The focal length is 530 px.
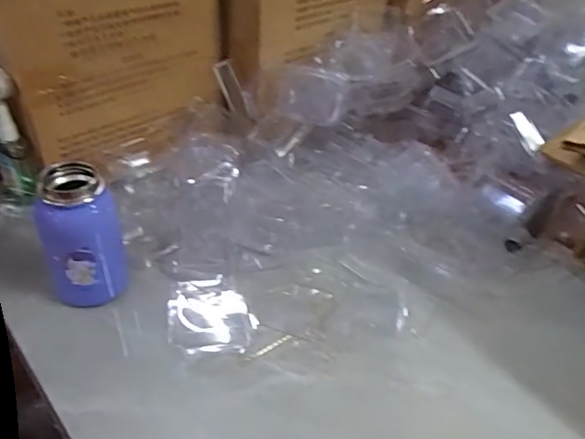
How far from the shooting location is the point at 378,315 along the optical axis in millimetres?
583

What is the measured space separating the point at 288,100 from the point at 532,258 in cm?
40.6

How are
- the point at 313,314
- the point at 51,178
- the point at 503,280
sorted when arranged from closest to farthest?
the point at 51,178 < the point at 313,314 < the point at 503,280

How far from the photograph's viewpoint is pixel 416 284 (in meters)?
0.628

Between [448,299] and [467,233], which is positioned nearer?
[448,299]

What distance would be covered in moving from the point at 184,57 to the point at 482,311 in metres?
0.490

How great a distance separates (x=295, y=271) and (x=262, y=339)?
101 millimetres

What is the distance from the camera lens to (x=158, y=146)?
2.367 feet

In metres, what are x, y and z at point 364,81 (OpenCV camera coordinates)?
(0.105, -0.201, 0.767)

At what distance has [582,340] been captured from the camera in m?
0.566

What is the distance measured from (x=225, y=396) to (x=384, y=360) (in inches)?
6.47

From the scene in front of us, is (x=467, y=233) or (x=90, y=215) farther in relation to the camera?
(x=467, y=233)

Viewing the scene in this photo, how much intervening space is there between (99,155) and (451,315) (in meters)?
0.484

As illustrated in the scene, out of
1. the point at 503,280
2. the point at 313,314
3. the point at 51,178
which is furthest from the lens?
the point at 503,280

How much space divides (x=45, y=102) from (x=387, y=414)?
516 mm

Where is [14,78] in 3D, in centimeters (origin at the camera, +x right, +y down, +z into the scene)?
(-32.3, -16.4, 61.2)

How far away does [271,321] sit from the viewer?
0.564 m

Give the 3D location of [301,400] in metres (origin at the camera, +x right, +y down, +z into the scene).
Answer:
(0.009, 0.168, 0.487)

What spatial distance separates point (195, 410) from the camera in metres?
0.468

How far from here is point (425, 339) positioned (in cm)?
55.9

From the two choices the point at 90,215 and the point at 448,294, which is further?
the point at 448,294

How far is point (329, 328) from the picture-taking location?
0.563 metres

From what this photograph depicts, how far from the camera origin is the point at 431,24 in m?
0.789
